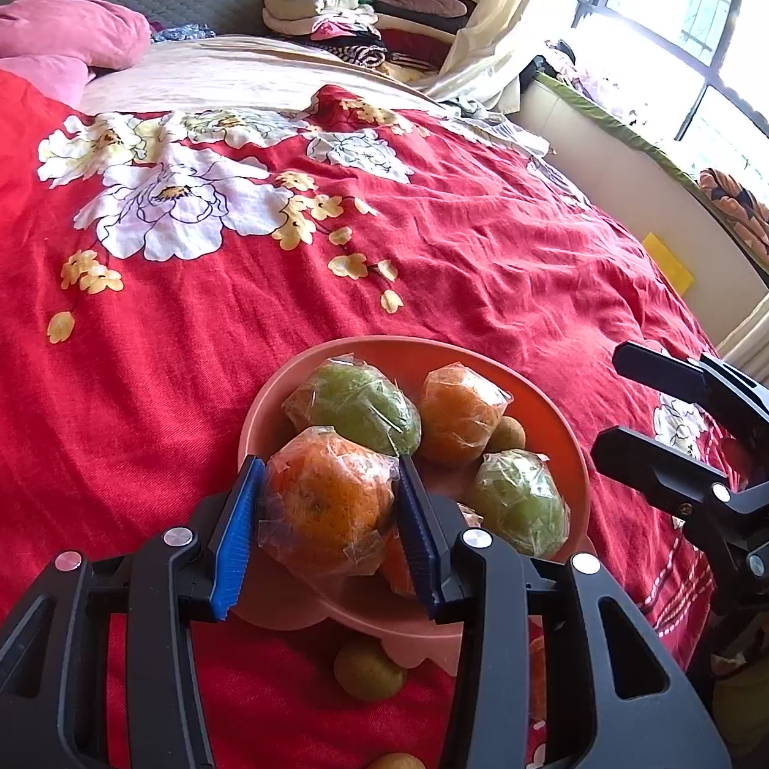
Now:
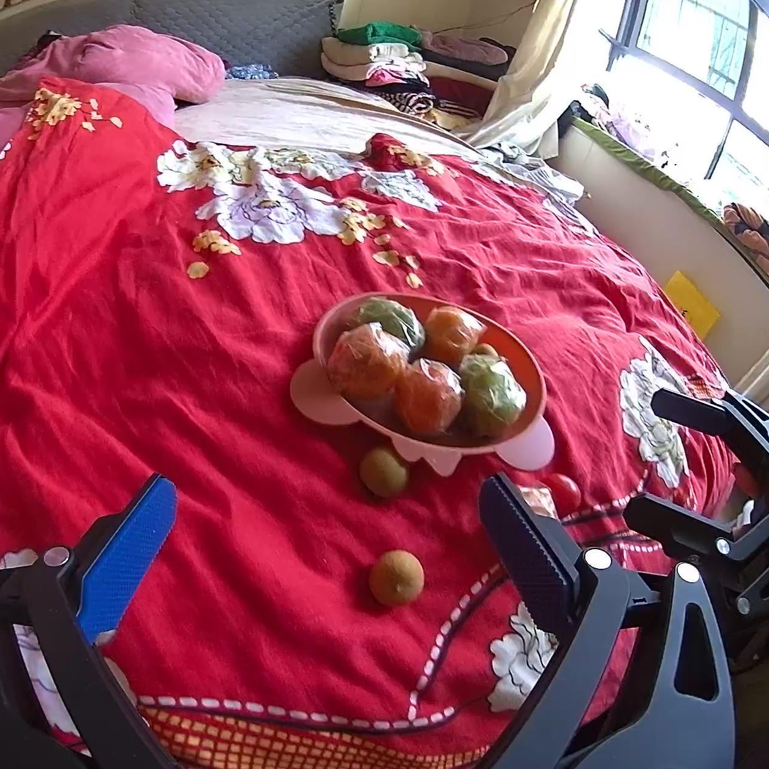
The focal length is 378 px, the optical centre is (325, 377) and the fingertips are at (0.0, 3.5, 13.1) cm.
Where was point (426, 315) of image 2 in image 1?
[420, 390]
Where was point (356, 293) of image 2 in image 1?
[305, 339]
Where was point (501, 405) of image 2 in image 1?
[543, 550]
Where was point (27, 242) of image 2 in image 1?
out of view
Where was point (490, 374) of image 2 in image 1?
[529, 501]
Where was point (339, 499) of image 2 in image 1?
[308, 715]
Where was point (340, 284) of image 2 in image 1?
[278, 322]
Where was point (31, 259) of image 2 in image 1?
out of view
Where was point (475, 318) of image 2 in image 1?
[488, 375]
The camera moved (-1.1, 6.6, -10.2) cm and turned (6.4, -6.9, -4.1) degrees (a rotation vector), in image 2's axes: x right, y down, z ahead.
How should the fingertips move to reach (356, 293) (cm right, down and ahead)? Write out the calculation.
Same point in image 1: (305, 339)
Lens distortion: small
Corrected for the turn = (305, 339) rotated by (-6.4, 6.9, 4.1) degrees = (352, 382)
Disparity in y = 382 - 293 = 89 px
Pixels from centre = 382 - 377 = 5 px
Depth = (focal length * move down - pixels from centre * move ahead) / disparity = (378 * 6.6 - 5 * (-10.2)) / 89 = (2494.8 - (-51)) / 89 = 2545.8 / 89 = 28.6 cm
Right of the camera = (x - centre x) * depth / focal length = (356 - 325) * 28.6 / 378 = 2.3 cm
Down from the camera = (y - centre y) * depth / focal length = (293 - 377) * 28.6 / 378 = -6.4 cm
Offset = (right, down, depth) - fingertips = (2.3, -6.4, 28.6) - (0.0, 3.5, 13.1) = (2.3, -9.9, 15.5) cm
Is that point where the fingertips would close? no
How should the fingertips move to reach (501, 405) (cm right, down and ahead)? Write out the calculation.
Same point in image 1: (543, 550)
Lens distortion: too large to triangulate
Depth by eye ≈ 19.6 cm
Right of the camera ≈ 9.9 cm
Down from the camera ≈ 1.6 cm
Offset = (right, down, depth) - fingertips = (9.9, 1.6, 19.6) - (0.0, 3.5, 13.1) = (9.9, -1.9, 6.5) cm
Is that point where the fingertips would close? no
